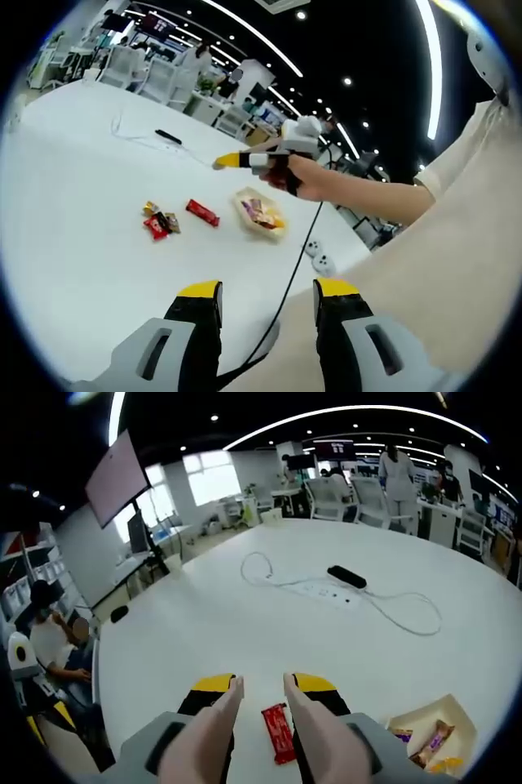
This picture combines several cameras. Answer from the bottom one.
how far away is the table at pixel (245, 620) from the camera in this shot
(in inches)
around 14.4 inches
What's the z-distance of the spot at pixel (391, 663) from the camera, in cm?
around 20.4 centimetres
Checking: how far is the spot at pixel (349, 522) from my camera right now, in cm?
around 162.2 centimetres
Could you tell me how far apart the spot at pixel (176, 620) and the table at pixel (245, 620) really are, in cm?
around 20.2 centimetres
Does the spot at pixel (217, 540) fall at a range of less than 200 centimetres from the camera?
no
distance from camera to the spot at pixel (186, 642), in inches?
around 13.7 inches
